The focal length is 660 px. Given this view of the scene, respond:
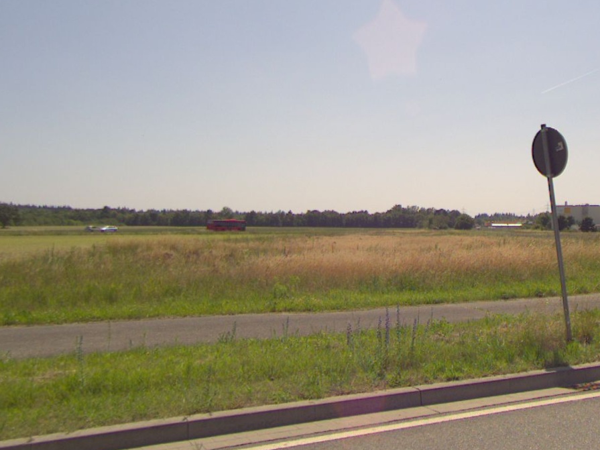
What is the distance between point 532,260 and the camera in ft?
58.2

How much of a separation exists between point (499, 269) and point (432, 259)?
79.0 inches

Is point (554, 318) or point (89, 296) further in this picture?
point (89, 296)

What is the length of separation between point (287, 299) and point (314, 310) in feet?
3.70

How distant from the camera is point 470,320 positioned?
9224 millimetres

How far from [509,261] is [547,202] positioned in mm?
9989

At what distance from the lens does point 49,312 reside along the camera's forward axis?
10842 mm

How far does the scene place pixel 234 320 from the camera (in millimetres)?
9947

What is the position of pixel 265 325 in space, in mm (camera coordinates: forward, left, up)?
(9680, 457, -1379)

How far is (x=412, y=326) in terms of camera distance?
28.0 feet

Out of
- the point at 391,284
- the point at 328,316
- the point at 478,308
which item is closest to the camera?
the point at 328,316

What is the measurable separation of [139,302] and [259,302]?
198 centimetres

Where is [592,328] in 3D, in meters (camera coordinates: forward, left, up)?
(7.78, -3.62, -1.24)

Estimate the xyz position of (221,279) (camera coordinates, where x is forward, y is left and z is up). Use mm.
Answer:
(13860, 1539, -1057)

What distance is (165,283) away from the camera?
13.7 meters

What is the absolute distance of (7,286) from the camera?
1277 centimetres

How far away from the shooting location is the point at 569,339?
23.2 feet

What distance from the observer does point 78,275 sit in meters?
13.1

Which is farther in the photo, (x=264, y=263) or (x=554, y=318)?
(x=264, y=263)

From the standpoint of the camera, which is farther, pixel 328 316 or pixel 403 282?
pixel 403 282

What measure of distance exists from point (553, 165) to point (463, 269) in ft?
29.9

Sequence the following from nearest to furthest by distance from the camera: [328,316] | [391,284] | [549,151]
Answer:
[549,151]
[328,316]
[391,284]

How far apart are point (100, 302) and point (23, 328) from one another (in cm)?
194
